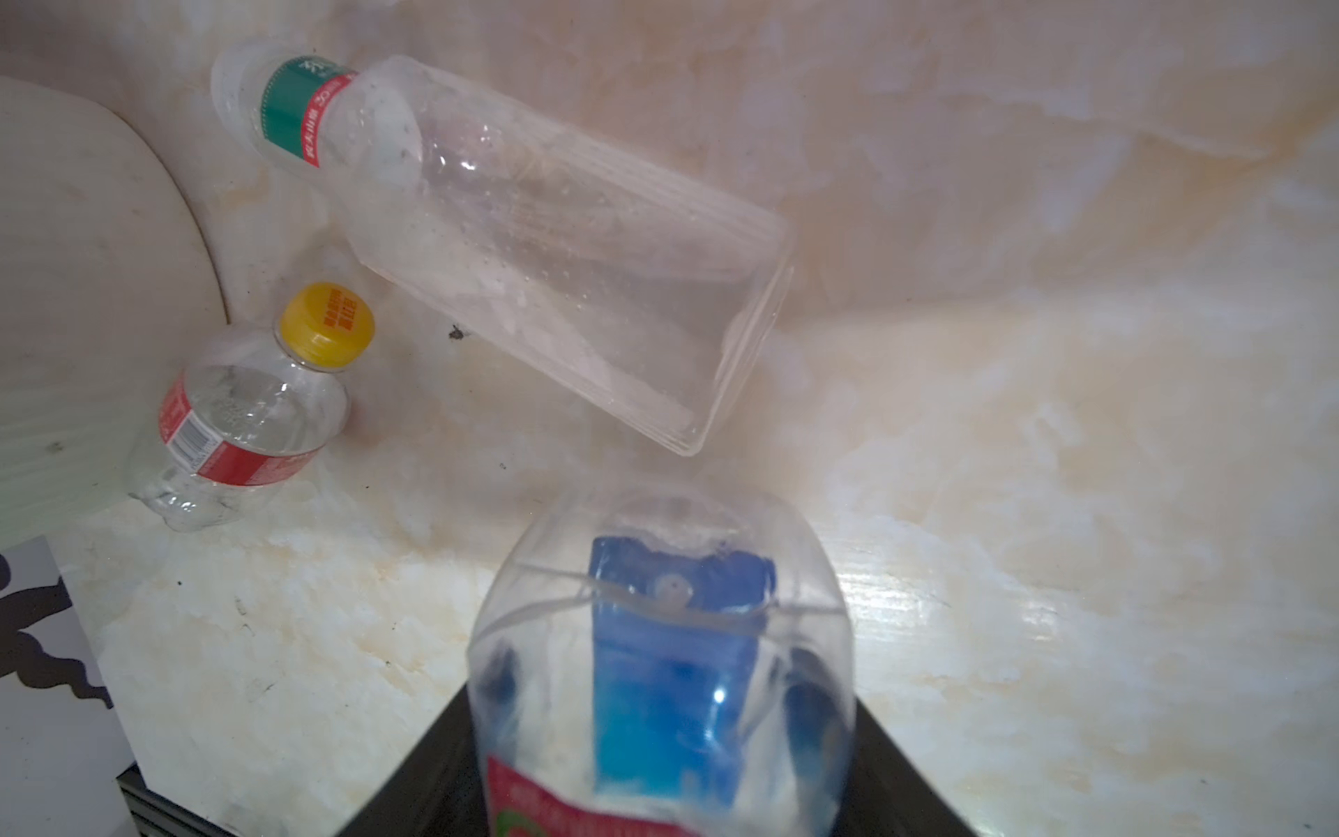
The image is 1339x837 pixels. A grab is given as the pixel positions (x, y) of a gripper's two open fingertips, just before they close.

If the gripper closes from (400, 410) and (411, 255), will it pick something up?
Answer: No

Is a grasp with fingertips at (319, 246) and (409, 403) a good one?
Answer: Yes

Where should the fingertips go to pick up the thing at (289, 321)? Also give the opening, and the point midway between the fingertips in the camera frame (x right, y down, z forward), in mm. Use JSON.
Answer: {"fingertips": [[340, 274], [388, 374]], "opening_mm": 45, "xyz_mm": [-126, -30, 207]}

